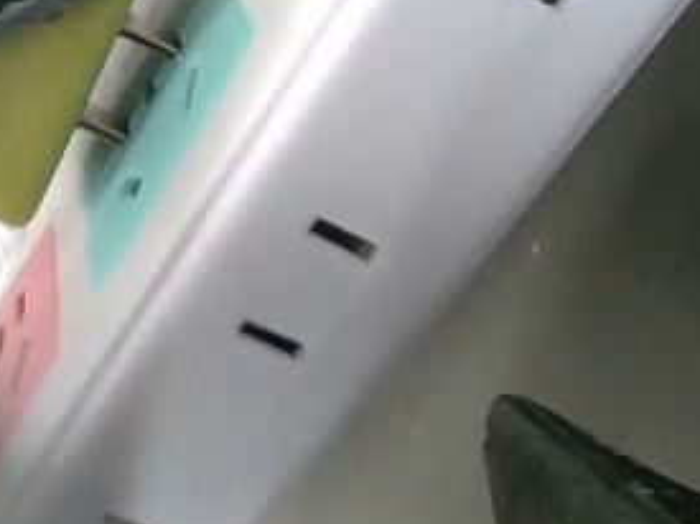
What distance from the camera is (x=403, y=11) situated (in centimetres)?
8.5

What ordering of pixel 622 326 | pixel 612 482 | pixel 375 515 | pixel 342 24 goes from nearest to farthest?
1. pixel 342 24
2. pixel 612 482
3. pixel 622 326
4. pixel 375 515

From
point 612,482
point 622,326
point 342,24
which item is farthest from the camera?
point 622,326

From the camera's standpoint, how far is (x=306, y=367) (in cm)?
9.8

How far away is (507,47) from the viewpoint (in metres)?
0.089

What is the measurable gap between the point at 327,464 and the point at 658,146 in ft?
0.323

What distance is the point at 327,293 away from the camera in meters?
0.095

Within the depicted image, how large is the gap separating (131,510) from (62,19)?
0.051 m

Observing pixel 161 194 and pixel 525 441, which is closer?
pixel 161 194

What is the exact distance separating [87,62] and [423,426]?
0.118m

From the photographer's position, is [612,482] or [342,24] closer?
[342,24]

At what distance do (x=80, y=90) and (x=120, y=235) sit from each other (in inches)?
0.63

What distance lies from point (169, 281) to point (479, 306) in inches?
4.10

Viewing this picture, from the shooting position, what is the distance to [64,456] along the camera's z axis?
98mm

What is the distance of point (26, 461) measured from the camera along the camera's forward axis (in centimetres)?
10.0

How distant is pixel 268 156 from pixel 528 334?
10.3 cm

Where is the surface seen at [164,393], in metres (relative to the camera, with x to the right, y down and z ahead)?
(-0.018, 0.013, 0.096)

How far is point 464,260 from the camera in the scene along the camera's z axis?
9.7cm

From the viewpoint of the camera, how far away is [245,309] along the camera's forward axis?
0.094 meters

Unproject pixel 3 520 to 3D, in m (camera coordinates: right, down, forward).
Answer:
(-0.037, 0.027, 0.101)

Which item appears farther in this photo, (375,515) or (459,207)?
(375,515)

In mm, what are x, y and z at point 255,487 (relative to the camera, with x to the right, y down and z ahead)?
(-10, 23, 103)

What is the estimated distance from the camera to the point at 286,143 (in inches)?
3.45
